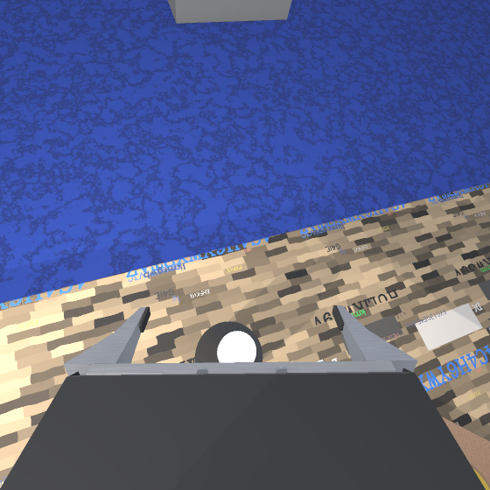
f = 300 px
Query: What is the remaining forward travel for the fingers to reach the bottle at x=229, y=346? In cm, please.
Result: 3.0 centimeters
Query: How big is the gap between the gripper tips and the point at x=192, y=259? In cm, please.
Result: 28.7 centimeters
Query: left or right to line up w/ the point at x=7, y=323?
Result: left
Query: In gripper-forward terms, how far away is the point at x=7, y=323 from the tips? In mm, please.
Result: 153 millimeters
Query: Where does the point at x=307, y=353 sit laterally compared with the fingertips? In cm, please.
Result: 9.2 centimeters right
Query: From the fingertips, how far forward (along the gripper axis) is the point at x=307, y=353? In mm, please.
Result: 161 millimeters
